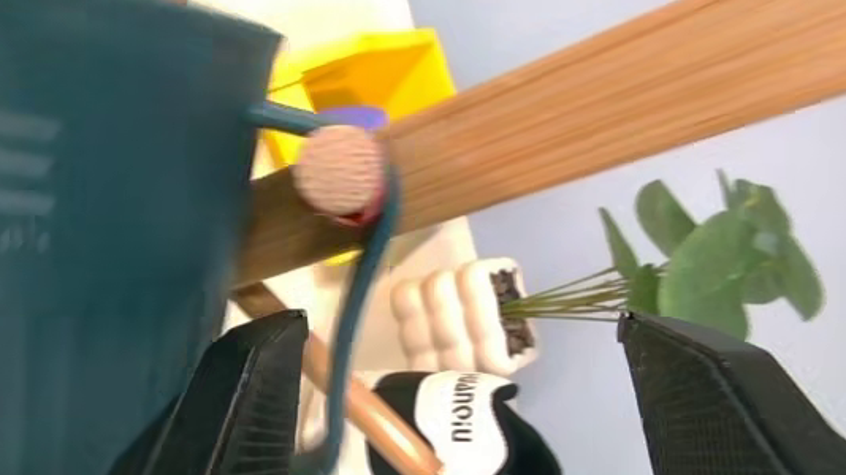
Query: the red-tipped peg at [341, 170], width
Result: approx. 1.6 centimeters
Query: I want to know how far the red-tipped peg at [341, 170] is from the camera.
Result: approx. 11.1 centimeters
